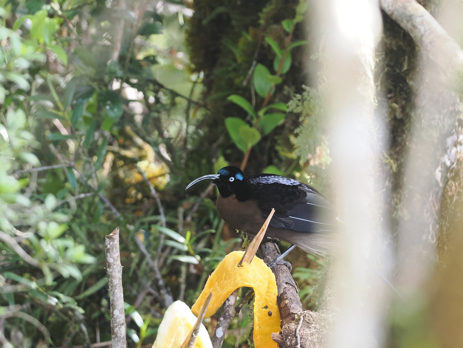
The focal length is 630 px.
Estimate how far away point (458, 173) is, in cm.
73.1
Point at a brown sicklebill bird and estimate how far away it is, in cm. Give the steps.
Location: (286, 202)
Edge pixels: (197, 178), (335, 231)
Span in pixels = sqrt((335 - 197)^2 + (231 - 178)^2) = 148 px
Physical span ≈ 19.2 cm
Distance from the camera = focal length * physical span / span in pixels = 630 * 19.2 / 148 = 81.7 cm
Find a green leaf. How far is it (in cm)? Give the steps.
Location: (235, 132)
Edge pixels: (231, 117), (244, 152)
Span in pixels = sqrt((244 - 231)^2 + (152 - 117)^2) = 37 px
Physical span ≈ 6.5 cm
Distance from the camera = focal length * physical span / span in pixels = 630 * 6.5 / 37 = 110.7 cm
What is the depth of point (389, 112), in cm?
84.1
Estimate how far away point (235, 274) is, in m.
0.678
